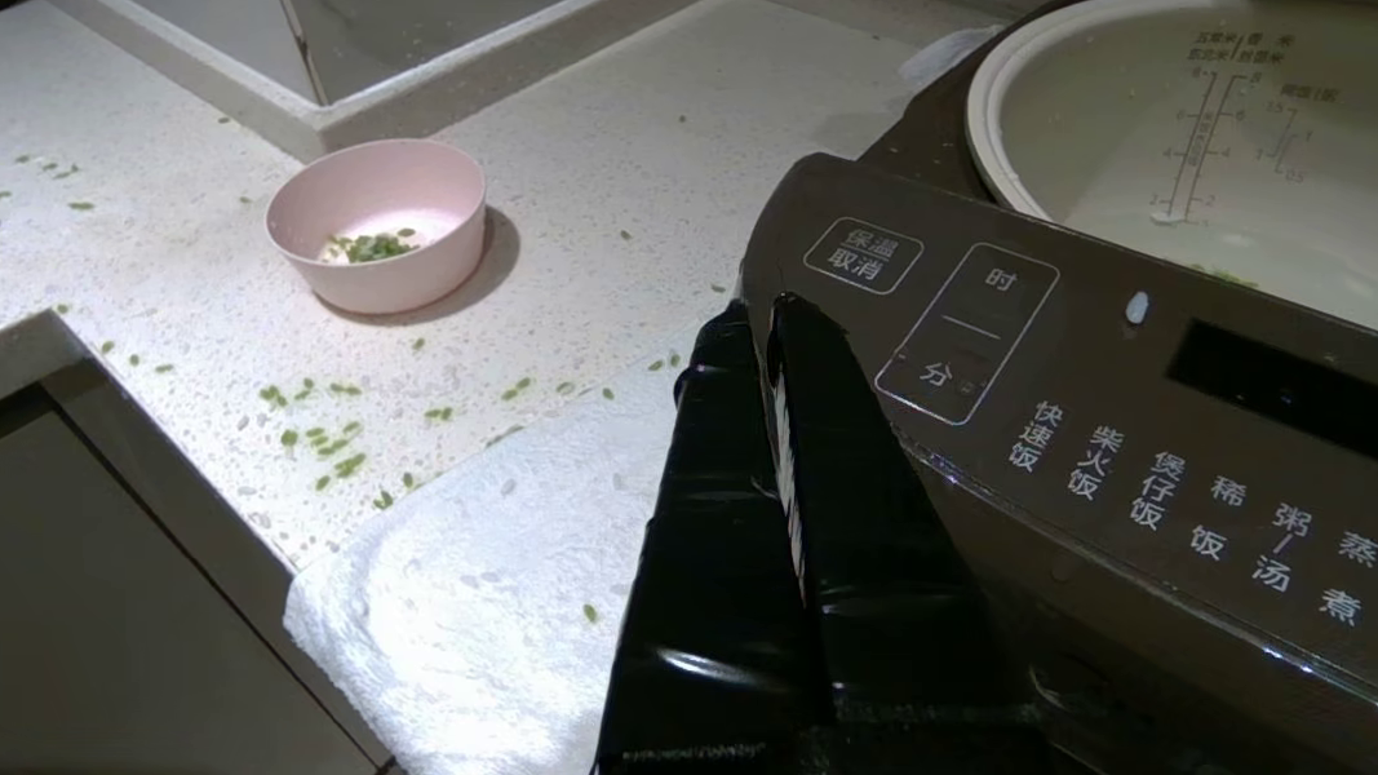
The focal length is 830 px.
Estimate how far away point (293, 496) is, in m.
0.373
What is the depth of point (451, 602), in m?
0.329
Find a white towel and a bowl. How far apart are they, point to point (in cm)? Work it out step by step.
White towel: pixel (486, 596), depth ≈ 33.0 cm
Bowl: pixel (381, 221), depth ≈ 50.4 cm
Offset in the image plane ≈ 21.1 cm
Depth offset = 50.4 - 33.0 = 17.4 cm
Straight-line distance = √(offset in the image plane² + depth offset²) = √(21.1² + 17.4²) = 27.3 cm
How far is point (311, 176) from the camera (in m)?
0.476
